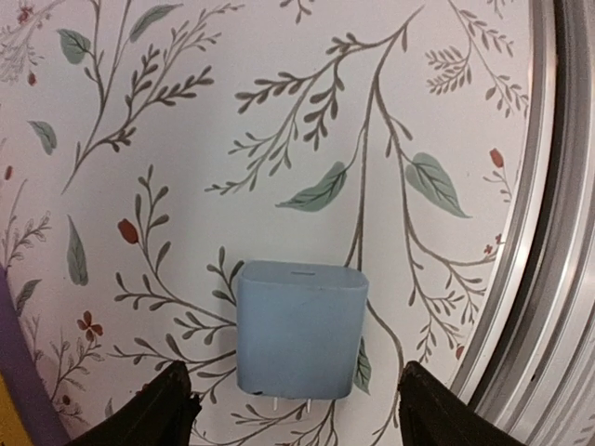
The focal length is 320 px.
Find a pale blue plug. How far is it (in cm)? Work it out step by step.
Pixel: (299, 329)
Edges: (236, 326), (361, 336)
Span in the image = √((361 - 236)² + (336 - 326)²) = 125 px
True span ≈ 3.9 cm
Distance from the camera = focal length × true span / span in the image = 320 × 3.9 / 125 = 10.0 cm
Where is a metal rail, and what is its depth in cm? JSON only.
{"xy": [548, 280], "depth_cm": 12.0}
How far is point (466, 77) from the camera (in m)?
0.110
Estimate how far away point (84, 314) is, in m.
0.122
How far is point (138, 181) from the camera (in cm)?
11.6
